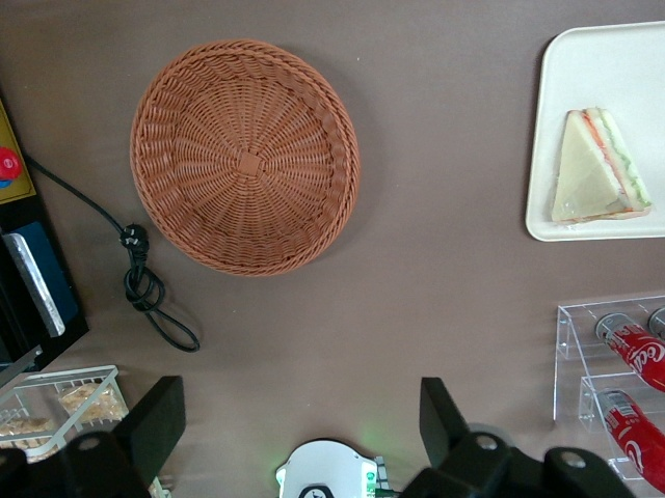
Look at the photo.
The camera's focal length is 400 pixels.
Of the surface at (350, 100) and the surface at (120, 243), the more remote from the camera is the surface at (120, 243).
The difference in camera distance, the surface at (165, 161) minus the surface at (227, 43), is 88 millimetres.
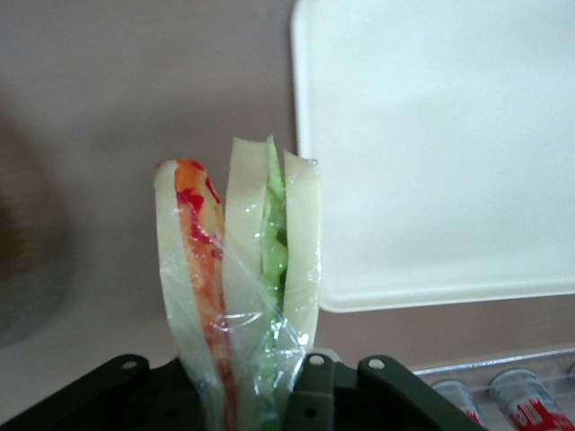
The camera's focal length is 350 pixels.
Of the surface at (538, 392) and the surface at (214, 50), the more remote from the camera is the surface at (538, 392).
